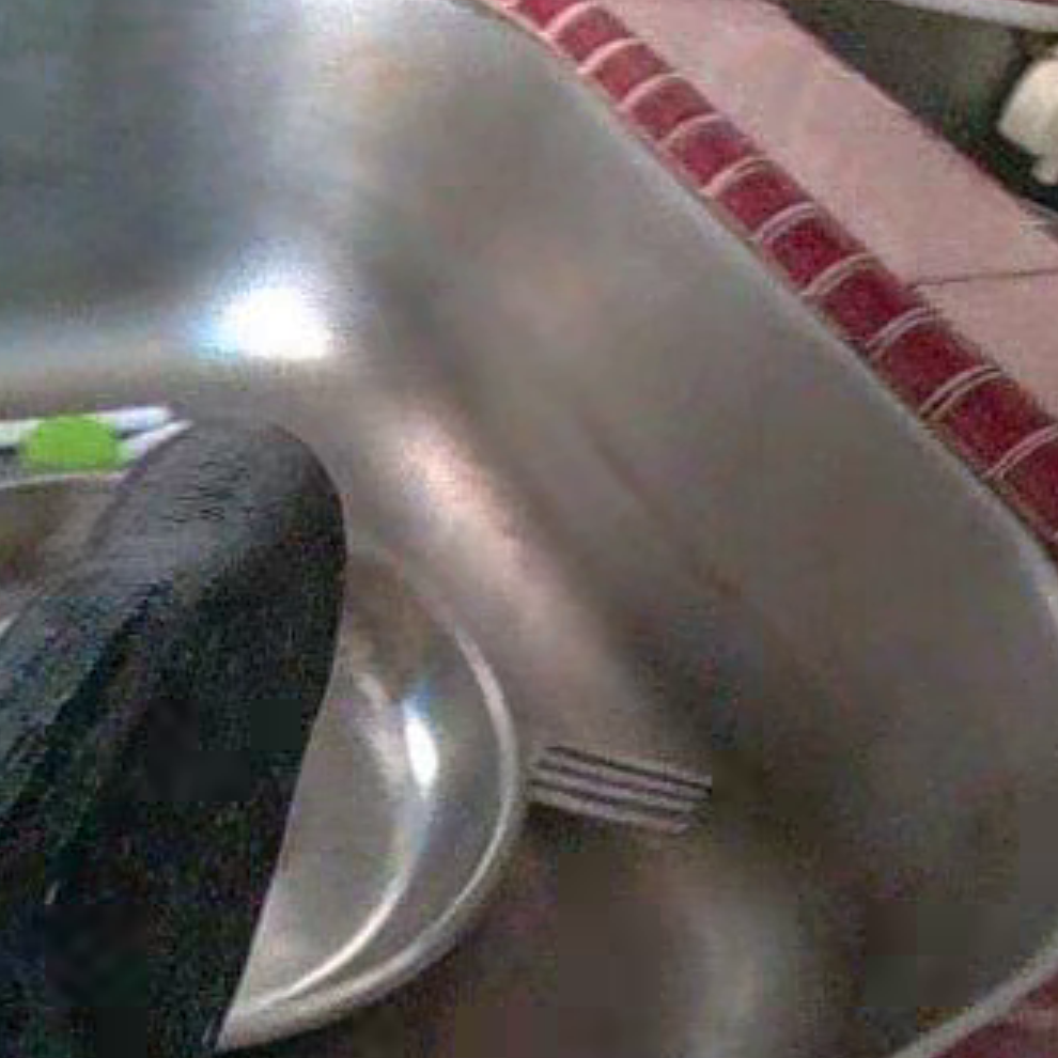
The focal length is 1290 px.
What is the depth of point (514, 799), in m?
0.313
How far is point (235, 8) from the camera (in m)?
0.338
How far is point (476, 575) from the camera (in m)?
0.364
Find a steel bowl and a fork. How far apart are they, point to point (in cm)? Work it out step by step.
Steel bowl: pixel (389, 780), depth ≈ 31.7 cm
Fork: pixel (613, 783), depth ≈ 32.5 cm
Difference across the image ≈ 5.5 cm
Depth difference = 32.5 − 31.7 = 0.8 cm
Distance = √(difference across the image² + depth difference²) = √(5.5² + 0.8²) = 5.6 cm
